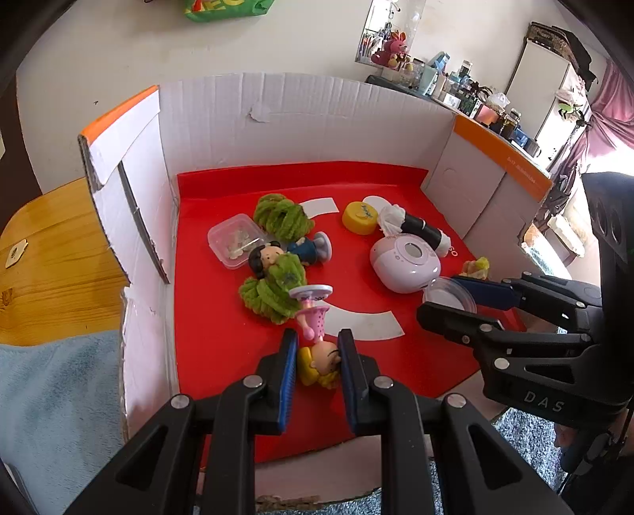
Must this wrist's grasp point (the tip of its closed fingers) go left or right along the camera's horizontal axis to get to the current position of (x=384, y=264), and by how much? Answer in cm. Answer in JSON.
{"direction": "right", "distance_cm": 4.4}

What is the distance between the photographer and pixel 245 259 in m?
0.151

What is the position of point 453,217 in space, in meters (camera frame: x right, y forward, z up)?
(0.145, 0.225, 0.062)

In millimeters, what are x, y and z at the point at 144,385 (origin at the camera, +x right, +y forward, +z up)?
(-72, 74, -46)

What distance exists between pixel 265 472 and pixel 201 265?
0.129 metres

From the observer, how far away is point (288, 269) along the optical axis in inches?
4.96

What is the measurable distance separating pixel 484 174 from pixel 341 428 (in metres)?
0.237

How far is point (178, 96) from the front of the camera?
11.3 cm

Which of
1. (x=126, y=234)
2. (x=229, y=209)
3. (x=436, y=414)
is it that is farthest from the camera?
(x=229, y=209)

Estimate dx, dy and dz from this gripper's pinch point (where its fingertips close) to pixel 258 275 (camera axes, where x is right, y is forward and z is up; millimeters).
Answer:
(-34, 8, 34)

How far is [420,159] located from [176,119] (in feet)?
0.765

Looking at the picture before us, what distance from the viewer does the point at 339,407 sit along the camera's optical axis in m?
0.109

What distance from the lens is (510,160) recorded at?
0.143 meters

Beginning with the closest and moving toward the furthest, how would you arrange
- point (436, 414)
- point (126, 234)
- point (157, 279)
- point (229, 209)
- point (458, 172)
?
point (436, 414) → point (126, 234) → point (157, 279) → point (229, 209) → point (458, 172)

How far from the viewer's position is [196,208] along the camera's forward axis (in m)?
0.178

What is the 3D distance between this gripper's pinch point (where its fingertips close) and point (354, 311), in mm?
31

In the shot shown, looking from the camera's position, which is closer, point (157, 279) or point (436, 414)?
point (436, 414)

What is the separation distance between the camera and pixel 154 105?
0.329 feet

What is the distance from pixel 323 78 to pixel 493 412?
260 mm

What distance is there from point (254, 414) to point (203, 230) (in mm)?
142

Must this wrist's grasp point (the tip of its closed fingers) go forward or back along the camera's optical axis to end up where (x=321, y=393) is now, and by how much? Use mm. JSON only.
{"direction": "back", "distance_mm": 18}

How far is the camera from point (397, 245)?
15.9 cm

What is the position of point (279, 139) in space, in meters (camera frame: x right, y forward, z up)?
(-0.030, 0.172, 0.109)

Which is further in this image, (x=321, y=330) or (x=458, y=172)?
(x=458, y=172)

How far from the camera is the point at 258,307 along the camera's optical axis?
0.127 metres

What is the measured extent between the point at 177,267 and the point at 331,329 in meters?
0.108
